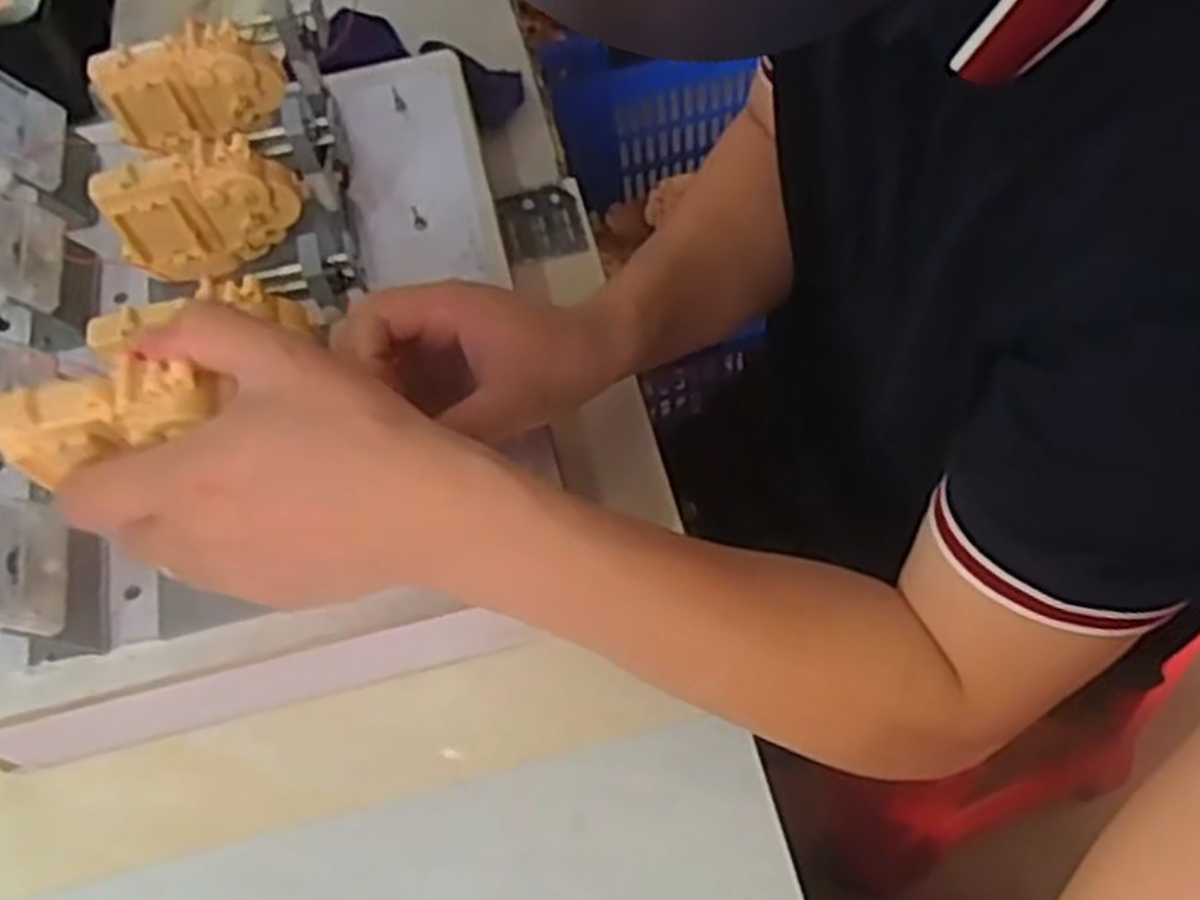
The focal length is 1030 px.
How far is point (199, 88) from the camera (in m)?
0.58
